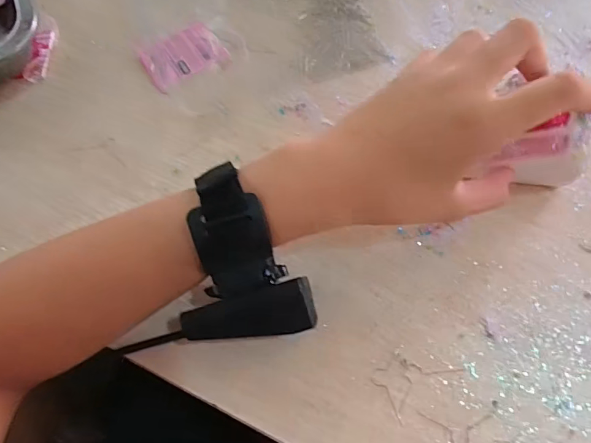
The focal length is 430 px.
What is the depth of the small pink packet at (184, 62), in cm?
33.0
